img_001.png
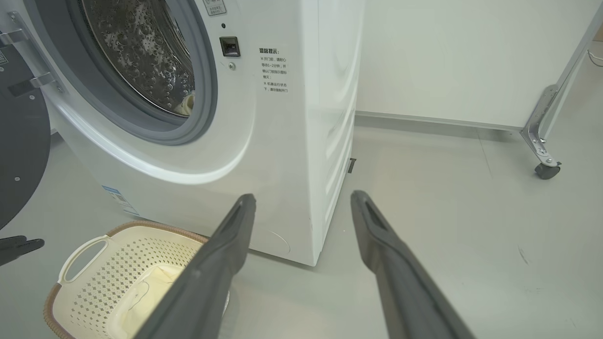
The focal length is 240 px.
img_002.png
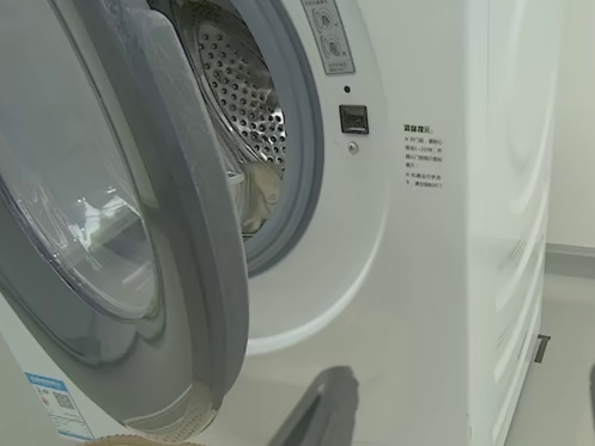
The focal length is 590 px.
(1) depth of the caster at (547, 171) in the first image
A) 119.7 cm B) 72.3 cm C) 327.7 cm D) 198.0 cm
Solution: B
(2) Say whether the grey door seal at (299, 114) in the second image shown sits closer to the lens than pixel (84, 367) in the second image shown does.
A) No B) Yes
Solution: B
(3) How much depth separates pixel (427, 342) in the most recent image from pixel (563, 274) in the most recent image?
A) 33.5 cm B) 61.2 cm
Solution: B
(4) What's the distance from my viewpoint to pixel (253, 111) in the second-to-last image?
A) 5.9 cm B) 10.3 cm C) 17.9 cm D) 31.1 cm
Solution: D
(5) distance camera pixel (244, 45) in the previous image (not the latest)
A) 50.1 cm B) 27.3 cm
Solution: B
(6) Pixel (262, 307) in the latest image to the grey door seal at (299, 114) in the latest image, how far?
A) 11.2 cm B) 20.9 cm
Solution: B
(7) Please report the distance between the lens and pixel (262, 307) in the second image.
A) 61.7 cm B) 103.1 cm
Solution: A
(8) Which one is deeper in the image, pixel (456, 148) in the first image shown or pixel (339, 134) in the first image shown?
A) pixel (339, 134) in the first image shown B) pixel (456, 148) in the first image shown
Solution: B
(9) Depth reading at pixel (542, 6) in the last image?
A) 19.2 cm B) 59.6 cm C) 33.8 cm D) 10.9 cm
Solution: B
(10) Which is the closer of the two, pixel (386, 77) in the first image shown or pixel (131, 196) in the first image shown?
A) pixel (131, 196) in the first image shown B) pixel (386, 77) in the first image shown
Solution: A
